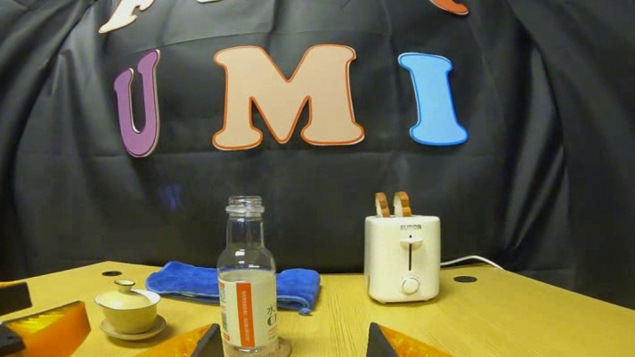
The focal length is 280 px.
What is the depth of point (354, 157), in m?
0.701
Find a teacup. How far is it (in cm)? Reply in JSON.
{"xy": [128, 309], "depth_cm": 28.8}
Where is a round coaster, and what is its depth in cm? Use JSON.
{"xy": [282, 354], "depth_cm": 30.3}
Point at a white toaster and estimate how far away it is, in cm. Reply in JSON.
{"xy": [403, 257], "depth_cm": 47.8}
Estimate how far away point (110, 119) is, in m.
0.727
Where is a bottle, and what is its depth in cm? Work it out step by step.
Location: (248, 284)
Endpoints: (218, 279), (275, 277)
Apparent span = √((275 - 218)² + (279 - 277)²) = 57 px
Actual span ≈ 6.1 cm
Distance = focal length × actual span / apparent span = 280 × 6.1 / 57 = 30.0 cm
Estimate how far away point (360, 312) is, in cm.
46.0
